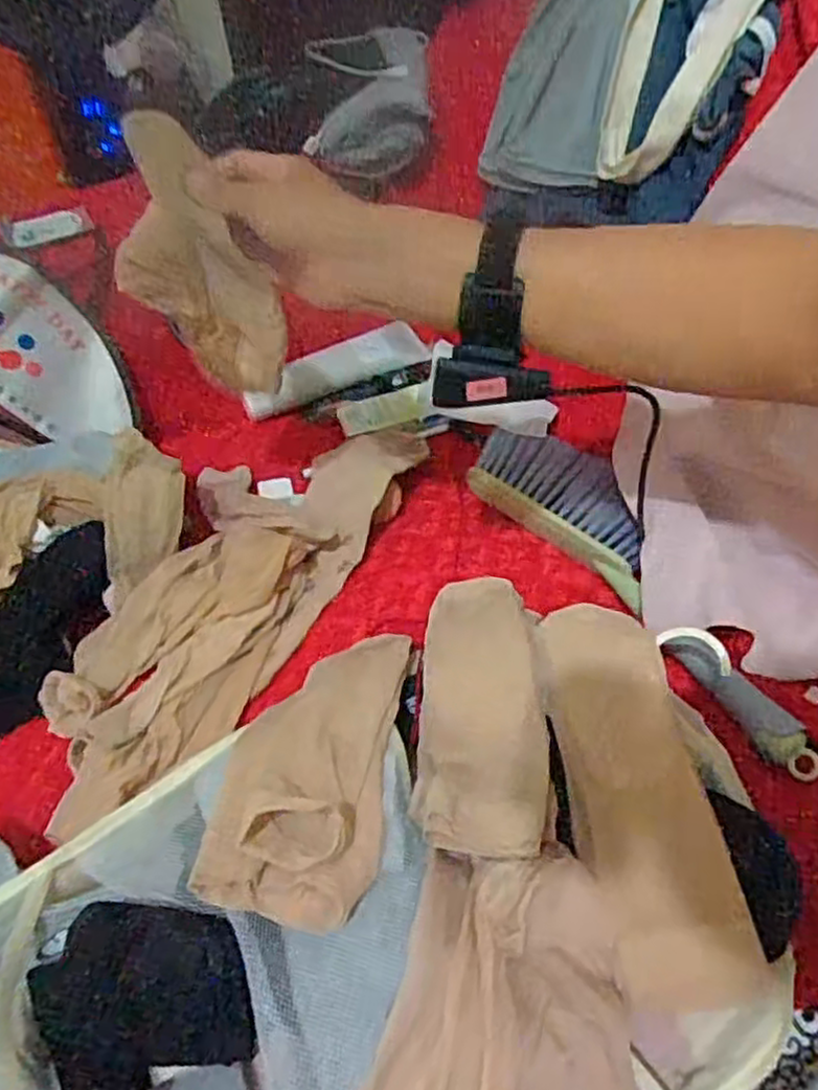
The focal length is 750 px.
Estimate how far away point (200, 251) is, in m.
0.490
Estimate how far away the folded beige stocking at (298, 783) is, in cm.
46.8
